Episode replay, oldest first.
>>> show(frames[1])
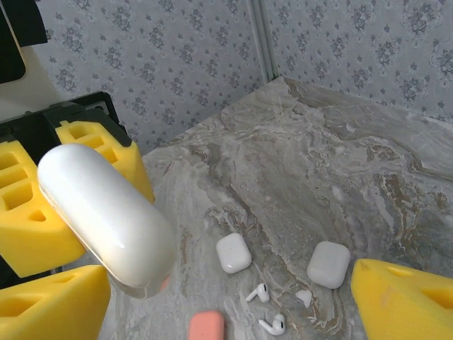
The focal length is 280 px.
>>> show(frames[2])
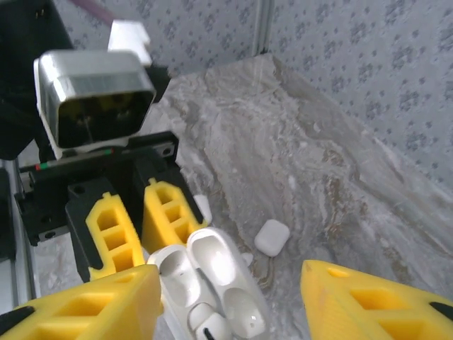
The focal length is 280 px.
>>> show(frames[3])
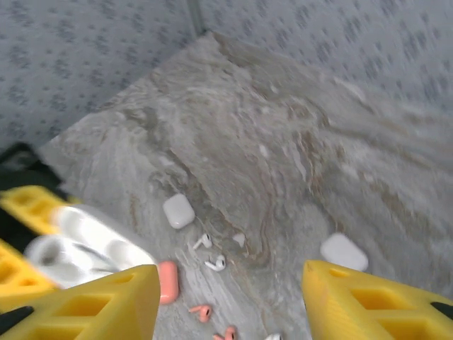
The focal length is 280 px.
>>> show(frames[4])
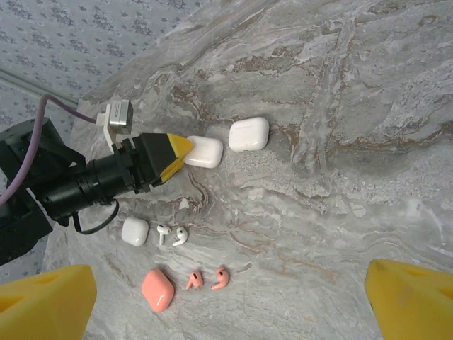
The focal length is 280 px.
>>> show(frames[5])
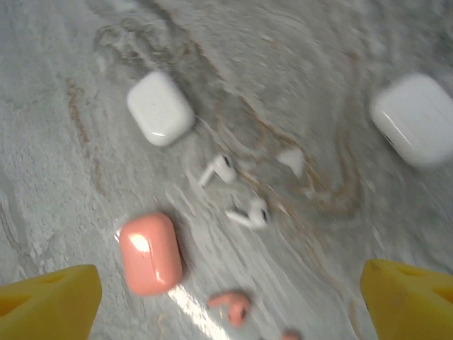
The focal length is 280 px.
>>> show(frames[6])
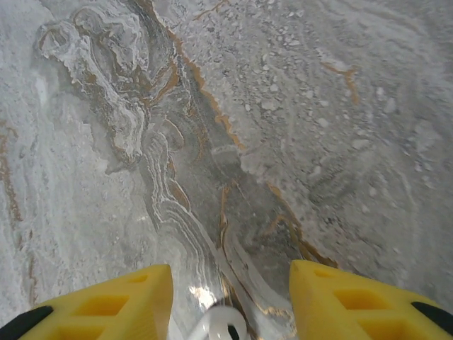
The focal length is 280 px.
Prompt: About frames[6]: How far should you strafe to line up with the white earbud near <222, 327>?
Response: Left by 0.3 cm.

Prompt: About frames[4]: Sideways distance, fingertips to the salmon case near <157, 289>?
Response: Left by 10.0 cm.

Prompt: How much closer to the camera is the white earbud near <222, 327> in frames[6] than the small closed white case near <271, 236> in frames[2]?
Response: 33.9 cm.

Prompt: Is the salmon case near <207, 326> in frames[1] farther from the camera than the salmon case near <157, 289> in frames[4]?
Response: No.

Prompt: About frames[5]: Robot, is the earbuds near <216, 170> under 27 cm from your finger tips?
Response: Yes.

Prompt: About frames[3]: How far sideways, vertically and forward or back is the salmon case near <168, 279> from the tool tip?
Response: Left by 8.6 cm / down by 24.0 cm / forward by 22.3 cm.

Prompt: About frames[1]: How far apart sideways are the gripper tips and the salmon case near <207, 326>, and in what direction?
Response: Left by 2.5 cm.

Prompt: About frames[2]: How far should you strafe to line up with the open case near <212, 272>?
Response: Left by 0.8 cm.

